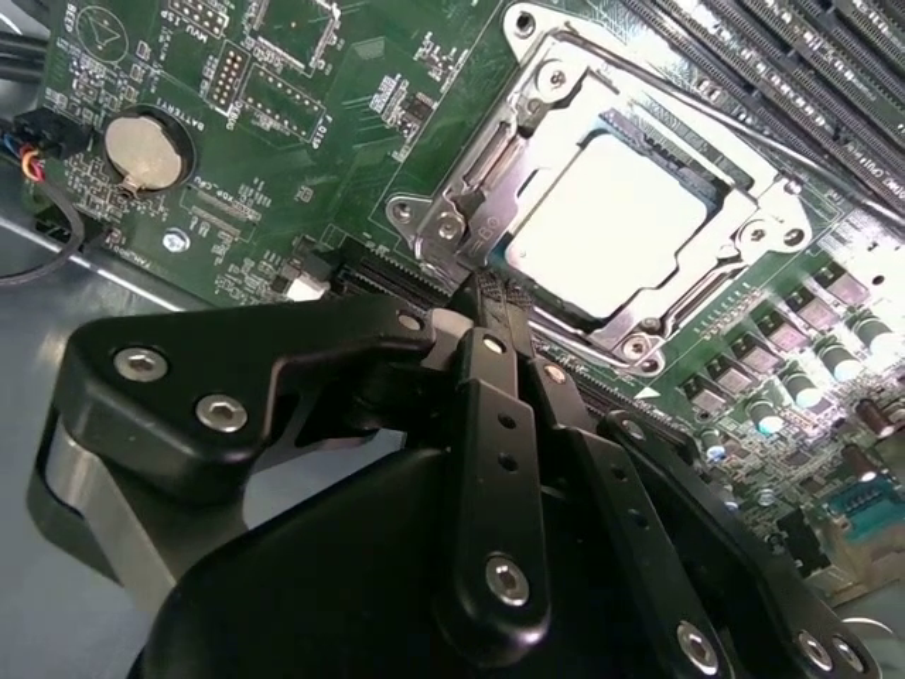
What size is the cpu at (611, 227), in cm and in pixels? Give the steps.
Physical size: about 4.4 cm
Edge pixels: (562, 298), (657, 162)
Size in pixels = sqrt((657 - 562)^2 + (298 - 162)^2) = 166 px
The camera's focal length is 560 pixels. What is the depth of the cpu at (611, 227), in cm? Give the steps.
Distance = focal length * physical size / size in pixels = 560 * 4.4 / 166 = 14.8 cm
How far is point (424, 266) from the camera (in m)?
0.166
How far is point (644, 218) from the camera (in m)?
0.146
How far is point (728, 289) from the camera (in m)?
0.165
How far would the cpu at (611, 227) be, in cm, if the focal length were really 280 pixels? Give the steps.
Distance = focal length * physical size / size in pixels = 280 * 4.4 / 166 = 7.4 cm
